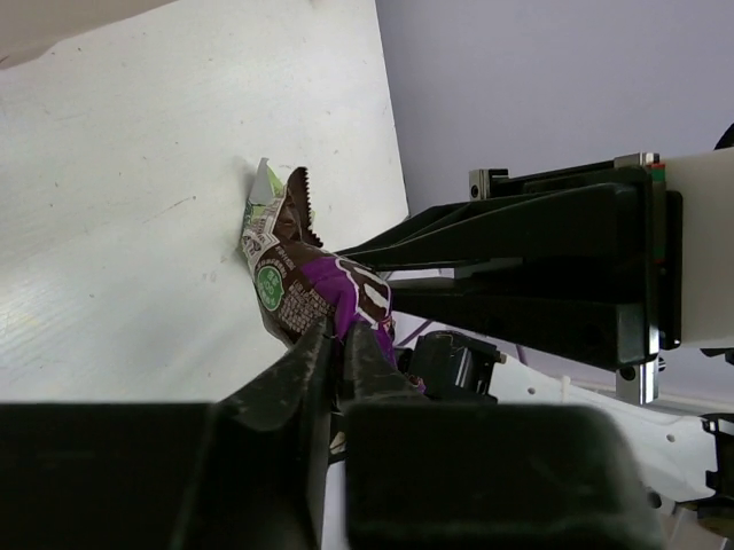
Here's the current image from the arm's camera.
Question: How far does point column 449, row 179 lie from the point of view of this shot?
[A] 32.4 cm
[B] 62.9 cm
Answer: [B]

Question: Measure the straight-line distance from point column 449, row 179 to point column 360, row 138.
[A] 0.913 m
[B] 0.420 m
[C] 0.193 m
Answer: [C]

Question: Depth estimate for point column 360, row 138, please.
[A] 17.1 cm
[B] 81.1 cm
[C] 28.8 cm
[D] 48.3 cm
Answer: [D]

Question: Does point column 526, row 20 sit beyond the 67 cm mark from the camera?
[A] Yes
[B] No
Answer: [B]

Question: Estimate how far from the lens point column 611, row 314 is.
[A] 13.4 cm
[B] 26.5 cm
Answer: [A]

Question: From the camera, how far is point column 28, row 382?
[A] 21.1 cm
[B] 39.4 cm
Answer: [A]

